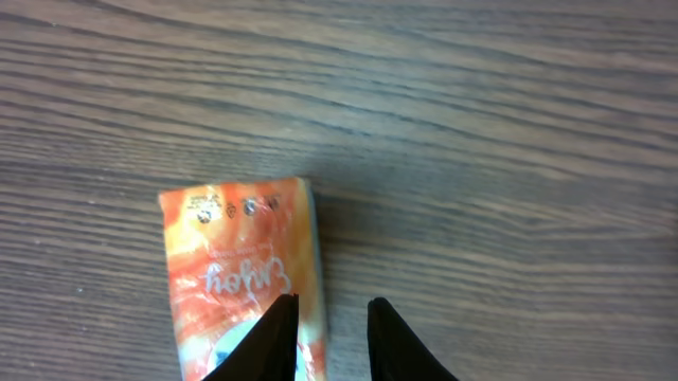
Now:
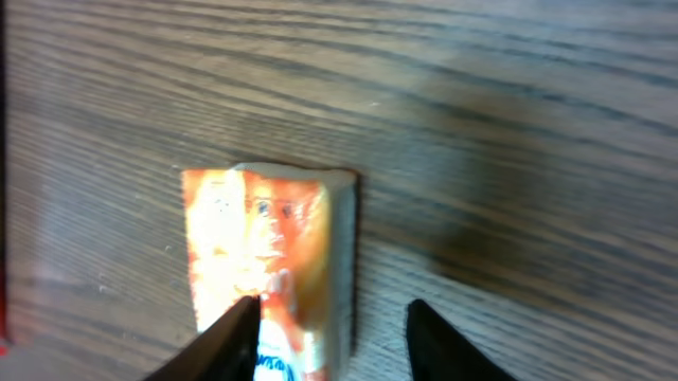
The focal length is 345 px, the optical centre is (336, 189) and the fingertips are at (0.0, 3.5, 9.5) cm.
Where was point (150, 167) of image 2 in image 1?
[58, 207]
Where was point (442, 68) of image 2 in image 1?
[335, 103]
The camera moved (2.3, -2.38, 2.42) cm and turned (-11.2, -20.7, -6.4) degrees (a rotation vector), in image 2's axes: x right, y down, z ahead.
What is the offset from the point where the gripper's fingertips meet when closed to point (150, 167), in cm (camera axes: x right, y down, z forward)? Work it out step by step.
In image 1: (58, 207)
Lens distortion: small
Corrected for the turn = (58, 207) rotated by (11.2, 20.7, 6.4) degrees = (224, 122)
Shift in x = 224 - 150 = 74 px
Pixels from centre = 224 - 336 = -112 px
Depth = (focal length × move right - pixels from centre × move ahead) / shift = (345 × 2.3 - (-112) × 2.42) / 74 = (793.5 - (-271.04)) / 74 = 1064.54 / 74 = 14.4 cm
Right of the camera = (x - centre x) × depth / focal length = (150 - 336) × 14.4 / 345 = -7.8 cm
Down from the camera = (y - centre y) × depth / focal length = (167 - 189) × 14.4 / 345 = -0.9 cm
Offset = (right, down, depth) - fingertips = (-7.8, -0.9, 14.4) - (0.0, 3.5, 9.5) = (-7.8, -4.4, 4.9) cm
Would closing now pinch that exact spot? no
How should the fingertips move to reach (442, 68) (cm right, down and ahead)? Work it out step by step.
In image 1: (335, 103)
Lens distortion: small
Corrected for the turn = (335, 103) rotated by (11.2, 20.7, 6.4) degrees = (486, 24)
Shift in x = 486 - 442 = 44 px
Pixels from centre = 486 - 336 = 150 px
Depth = (focal length × move right - pixels from centre × move ahead) / shift = (345 × 2.3 - 150 × 2.42) / 44 = (793.5 - 363) / 44 = 430.5 / 44 = 9.8 cm
Right of the camera = (x - centre x) × depth / focal length = (442 - 336) × 9.8 / 345 = 3.0 cm
Down from the camera = (y - centre y) × depth / focal length = (68 - 189) × 9.8 / 345 = -3.4 cm
Offset = (right, down, depth) - fingertips = (3.0, -3.4, 9.8) - (0.0, 3.5, 9.5) = (3.0, -6.9, 0.3) cm
Would closing now pinch that exact spot? no
